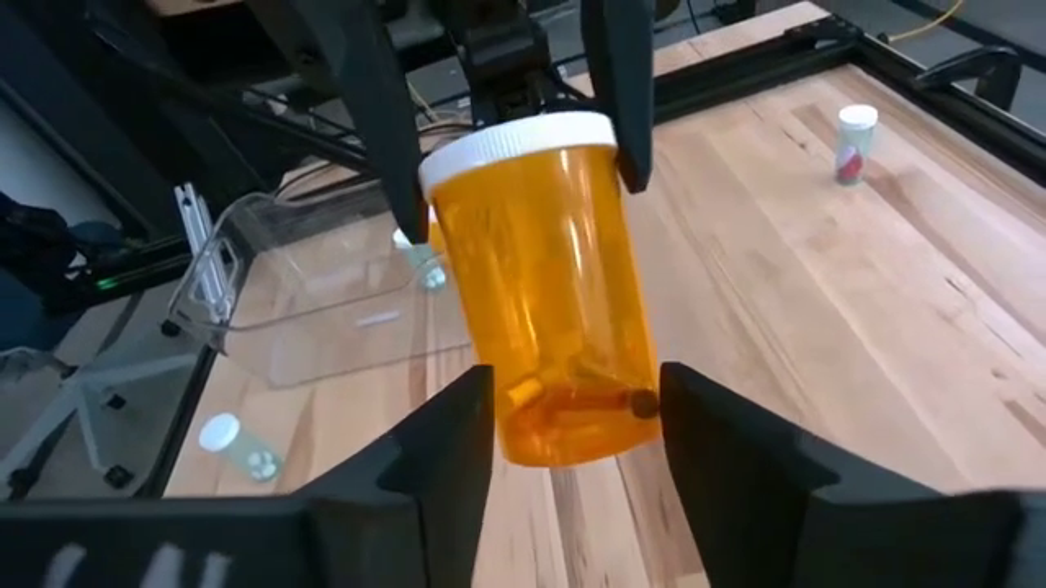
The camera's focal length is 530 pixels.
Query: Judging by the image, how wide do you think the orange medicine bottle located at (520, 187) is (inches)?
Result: I'd estimate 1.4 in.
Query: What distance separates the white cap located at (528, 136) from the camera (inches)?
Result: I'd estimate 3.9 in.
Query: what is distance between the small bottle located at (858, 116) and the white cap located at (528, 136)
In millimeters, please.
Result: That's roughly 432 mm.
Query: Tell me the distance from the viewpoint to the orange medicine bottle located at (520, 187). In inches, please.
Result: Around 4.0 in.
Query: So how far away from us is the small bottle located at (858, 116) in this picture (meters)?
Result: It's about 0.423 m away.
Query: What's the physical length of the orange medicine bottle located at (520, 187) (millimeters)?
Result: around 66 mm
